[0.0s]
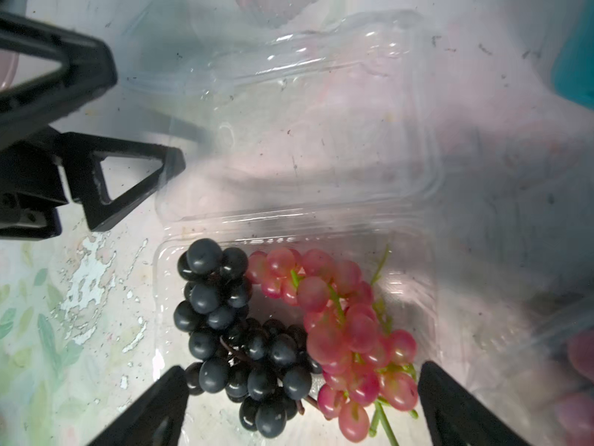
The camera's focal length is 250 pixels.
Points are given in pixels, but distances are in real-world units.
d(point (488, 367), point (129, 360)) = 11 inches
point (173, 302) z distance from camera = 9 inches
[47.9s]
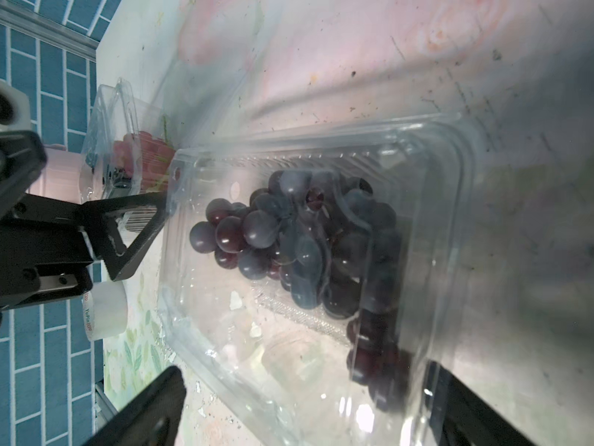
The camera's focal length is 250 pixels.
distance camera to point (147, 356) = 15 inches
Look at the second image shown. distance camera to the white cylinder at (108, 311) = 16 inches
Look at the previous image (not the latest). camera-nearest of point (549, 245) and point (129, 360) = Point (549, 245)
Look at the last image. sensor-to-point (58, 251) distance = 7 inches
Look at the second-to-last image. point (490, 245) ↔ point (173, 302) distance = 10 inches
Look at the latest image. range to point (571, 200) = 4 inches
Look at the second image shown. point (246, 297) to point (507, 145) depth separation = 4 inches
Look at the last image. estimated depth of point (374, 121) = 6 inches
